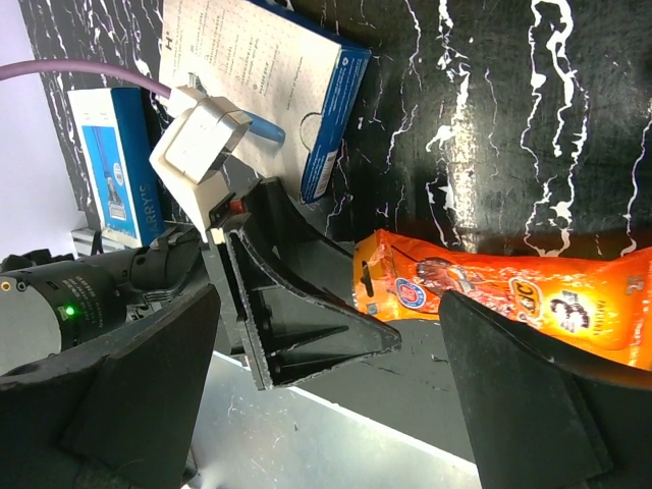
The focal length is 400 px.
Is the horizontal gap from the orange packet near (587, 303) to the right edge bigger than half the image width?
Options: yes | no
no
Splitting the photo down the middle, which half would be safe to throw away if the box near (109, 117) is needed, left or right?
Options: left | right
right
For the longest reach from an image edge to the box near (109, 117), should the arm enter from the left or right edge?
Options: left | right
right
